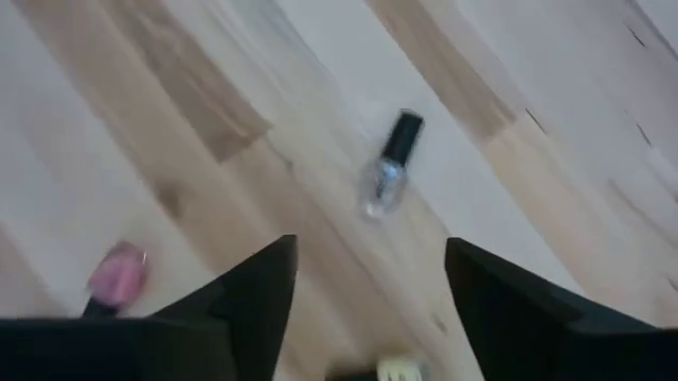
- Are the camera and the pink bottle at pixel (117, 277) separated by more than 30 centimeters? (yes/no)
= no
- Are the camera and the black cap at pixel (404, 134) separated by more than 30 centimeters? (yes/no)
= no
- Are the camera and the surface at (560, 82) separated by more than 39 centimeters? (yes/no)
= no
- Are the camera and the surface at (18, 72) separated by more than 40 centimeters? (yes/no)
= no
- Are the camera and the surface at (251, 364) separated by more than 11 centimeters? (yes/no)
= no
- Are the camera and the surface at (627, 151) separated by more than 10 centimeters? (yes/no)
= yes
